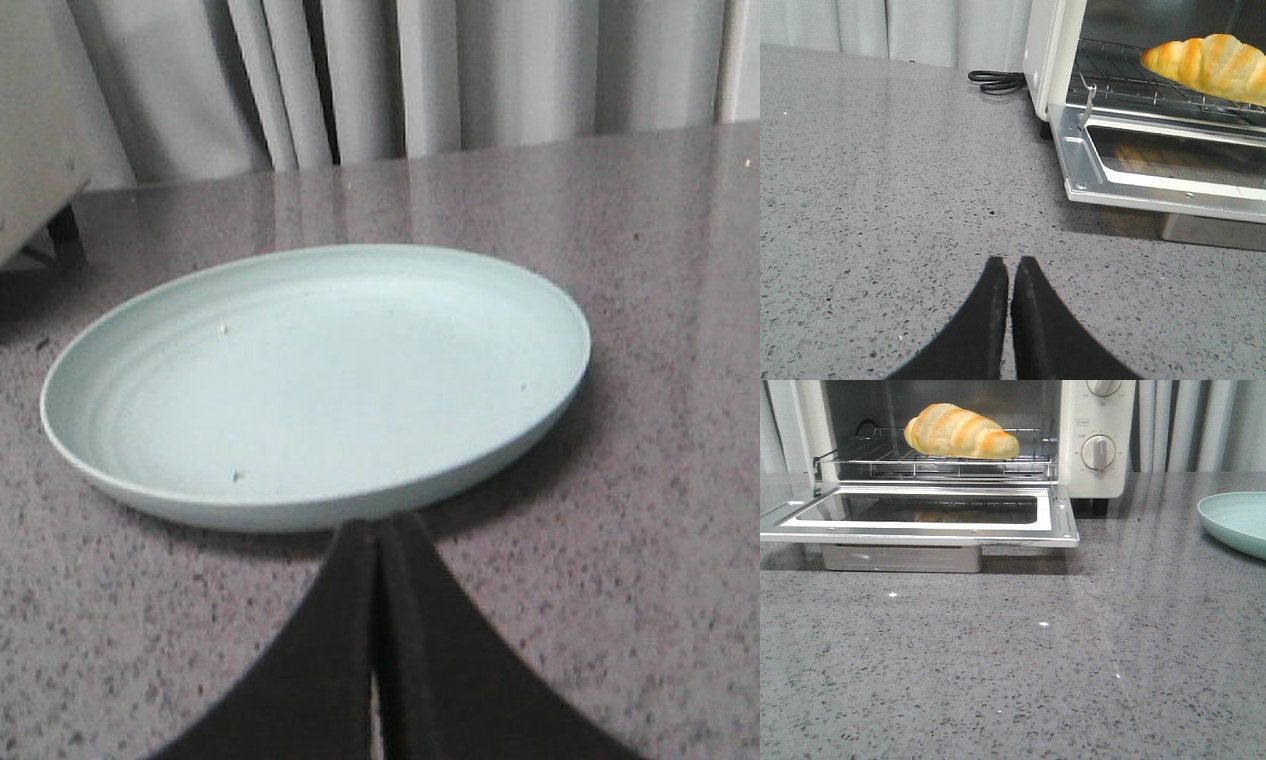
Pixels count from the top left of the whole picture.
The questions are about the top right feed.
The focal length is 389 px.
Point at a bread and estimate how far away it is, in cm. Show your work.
Pixel: (1211, 67)
Opposite edges: (1200, 93), (1214, 34)
Apparent span = sqrt((1214 - 1200)^2 + (93 - 34)^2) = 61 px
Actual span: about 5.3 cm
Distance = focal length * actual span / apparent span = 389 * 5.3 / 61 = 33.8 cm
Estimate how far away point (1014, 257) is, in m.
0.23
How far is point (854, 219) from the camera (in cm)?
24.8
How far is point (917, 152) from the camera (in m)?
0.34
